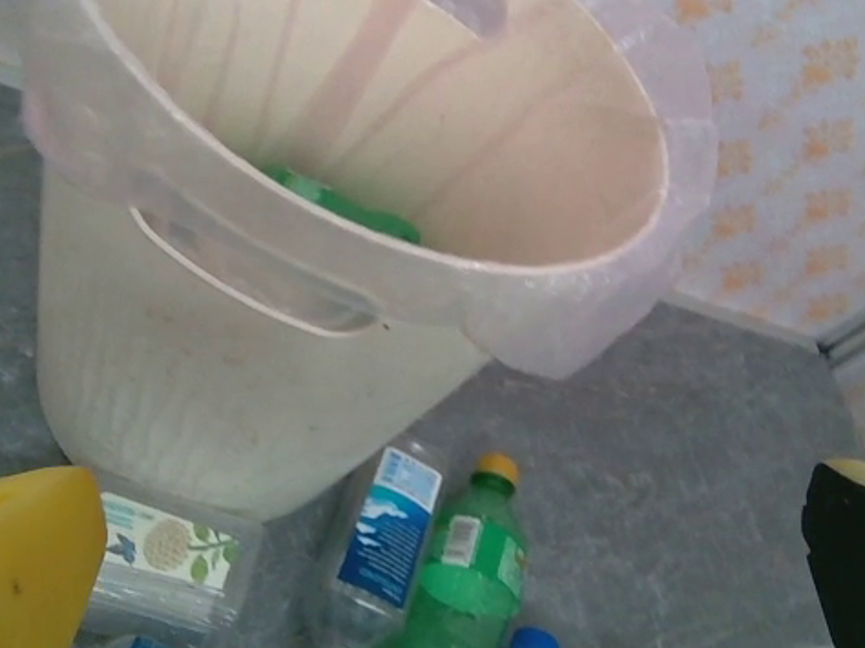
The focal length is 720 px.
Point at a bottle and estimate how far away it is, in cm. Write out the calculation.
Position in the image: (468, 603)
Edge pixels: (430, 555), (520, 584)
Span in pixels = √((520 − 430)² + (584 − 555)²) = 95 px
Physical span ≈ 5.7 cm
Depth = focal length × physical span / span in pixels = 720 × 5.7 / 95 = 43.2 cm
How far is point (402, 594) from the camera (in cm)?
39.3
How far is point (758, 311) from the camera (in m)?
0.873
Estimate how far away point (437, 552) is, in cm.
43.0
